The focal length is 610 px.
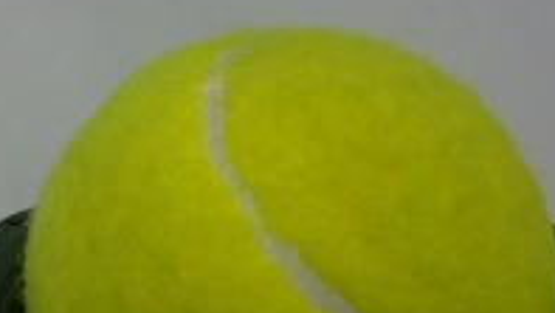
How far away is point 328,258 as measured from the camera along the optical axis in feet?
0.172

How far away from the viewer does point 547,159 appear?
0.207 meters

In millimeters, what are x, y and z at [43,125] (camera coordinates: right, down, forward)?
(-74, -10, 188)

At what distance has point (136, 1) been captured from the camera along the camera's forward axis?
0.213 metres

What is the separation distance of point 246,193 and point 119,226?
0.041 ft

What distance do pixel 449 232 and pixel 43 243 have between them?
0.040 meters

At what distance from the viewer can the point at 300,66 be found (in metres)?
0.062

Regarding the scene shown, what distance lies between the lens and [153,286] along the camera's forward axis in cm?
5.3

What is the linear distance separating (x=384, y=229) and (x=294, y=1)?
17.8 cm

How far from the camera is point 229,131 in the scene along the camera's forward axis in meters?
0.056

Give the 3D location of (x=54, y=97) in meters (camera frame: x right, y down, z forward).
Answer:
(-0.072, -0.019, 0.193)

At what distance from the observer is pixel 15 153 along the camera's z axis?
0.183 meters

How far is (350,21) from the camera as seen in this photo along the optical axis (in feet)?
0.724

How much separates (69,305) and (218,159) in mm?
21

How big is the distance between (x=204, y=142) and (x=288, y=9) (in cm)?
17.2

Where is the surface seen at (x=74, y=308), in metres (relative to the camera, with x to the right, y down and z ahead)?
(-0.020, 0.015, 0.056)

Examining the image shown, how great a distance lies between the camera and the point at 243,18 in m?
0.216
